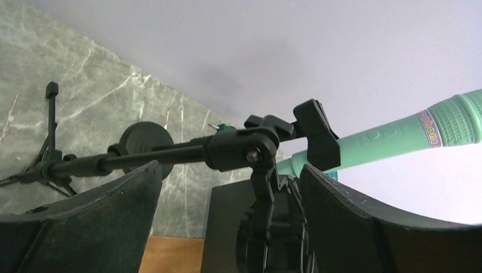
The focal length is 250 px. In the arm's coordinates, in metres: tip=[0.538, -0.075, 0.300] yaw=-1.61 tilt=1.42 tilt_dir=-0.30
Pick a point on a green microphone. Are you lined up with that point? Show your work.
Green microphone: at (398, 132)
Where the gripper would land if lowered straight down: (32, 196)
Gap right in the image: about 0.136 m
Gap up in the image: about 0.052 m
Image right, in the arm's axes = (cos(yaw), sin(yaw)) = (cos(-1.61), sin(-1.61)) = (-0.039, -0.999)
Image up, in the arm's axes = (-sin(yaw), cos(yaw)) = (0.999, -0.039)
Move = gap right * image right + gap up * image up = 0.136 * (-0.039, -0.999) + 0.052 * (0.999, -0.039) = (0.047, -0.138) m
New position = tip + move = (0.538, -0.075) + (0.047, -0.138) = (0.585, -0.213) m
Distance to move = sqrt(0.047^2 + (-0.138)^2) = 0.146 m
Lined up (within 0.02 m)? 0.146 >= 0.02, so no
